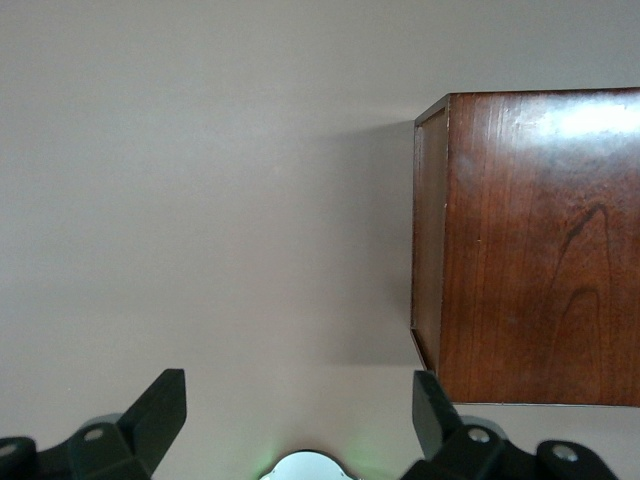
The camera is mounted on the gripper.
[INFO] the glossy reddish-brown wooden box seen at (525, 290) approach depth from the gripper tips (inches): 9.8
